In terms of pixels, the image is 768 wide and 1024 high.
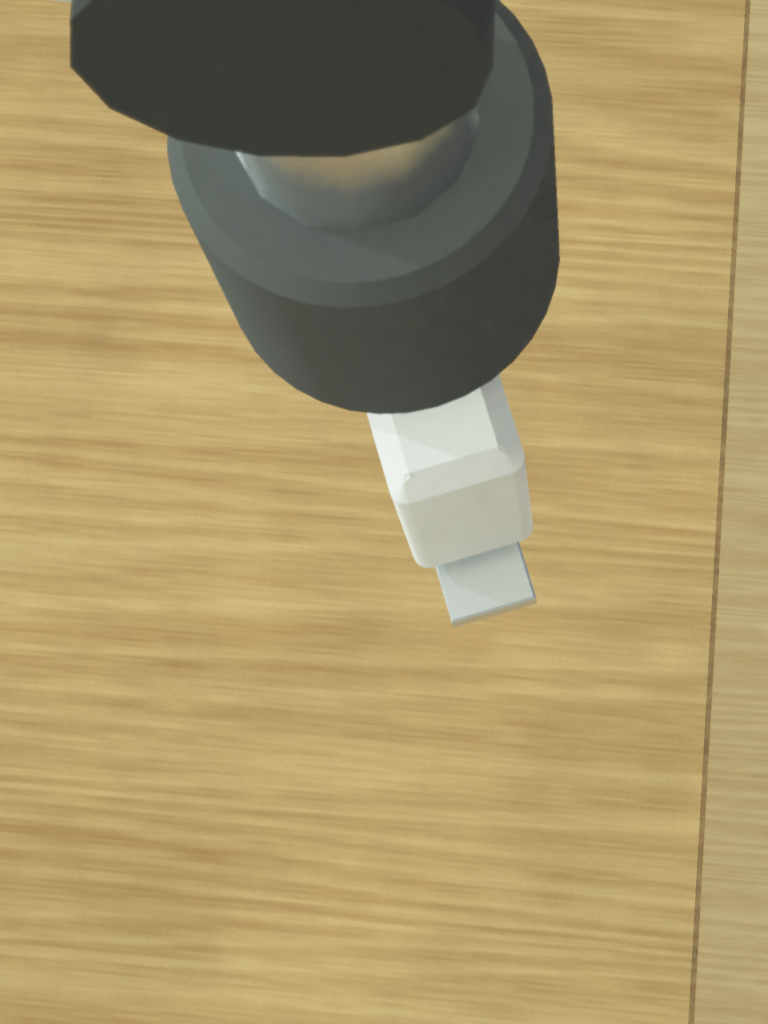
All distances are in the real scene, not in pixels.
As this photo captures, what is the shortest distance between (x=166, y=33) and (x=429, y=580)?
443mm

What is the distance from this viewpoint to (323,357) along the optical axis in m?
0.34

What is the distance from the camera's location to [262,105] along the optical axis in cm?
25.3

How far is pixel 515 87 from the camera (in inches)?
12.41

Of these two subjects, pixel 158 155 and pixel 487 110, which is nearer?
pixel 487 110

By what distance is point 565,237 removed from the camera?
2.291 feet

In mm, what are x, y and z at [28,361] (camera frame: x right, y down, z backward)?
(-126, -53, -699)

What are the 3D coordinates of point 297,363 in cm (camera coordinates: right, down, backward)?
(-1.5, -2.6, -34.7)

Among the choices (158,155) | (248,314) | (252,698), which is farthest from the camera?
(158,155)

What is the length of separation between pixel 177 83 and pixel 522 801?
0.43 metres

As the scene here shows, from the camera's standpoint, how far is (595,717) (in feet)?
2.14

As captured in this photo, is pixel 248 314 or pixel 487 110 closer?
pixel 487 110

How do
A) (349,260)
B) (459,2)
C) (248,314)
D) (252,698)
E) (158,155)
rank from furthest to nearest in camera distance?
1. (158,155)
2. (252,698)
3. (248,314)
4. (349,260)
5. (459,2)

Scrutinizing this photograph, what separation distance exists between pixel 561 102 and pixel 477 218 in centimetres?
41.8

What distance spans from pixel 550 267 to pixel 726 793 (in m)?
0.94

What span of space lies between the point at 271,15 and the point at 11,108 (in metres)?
0.52

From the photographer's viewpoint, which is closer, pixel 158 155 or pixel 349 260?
pixel 349 260

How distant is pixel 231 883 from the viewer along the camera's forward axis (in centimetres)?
64.6

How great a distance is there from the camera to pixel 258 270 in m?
0.31

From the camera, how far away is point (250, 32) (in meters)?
0.23

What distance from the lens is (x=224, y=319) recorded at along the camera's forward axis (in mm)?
698

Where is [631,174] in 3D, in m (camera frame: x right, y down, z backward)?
(0.088, -0.120, -0.703)

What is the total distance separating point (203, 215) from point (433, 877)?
0.37 m
